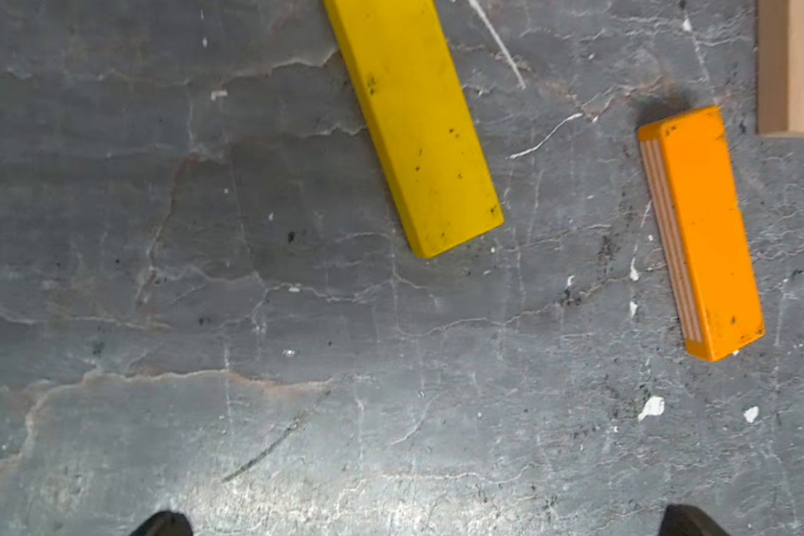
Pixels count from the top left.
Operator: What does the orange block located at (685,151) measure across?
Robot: 31 mm
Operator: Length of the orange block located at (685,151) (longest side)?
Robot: 87 mm
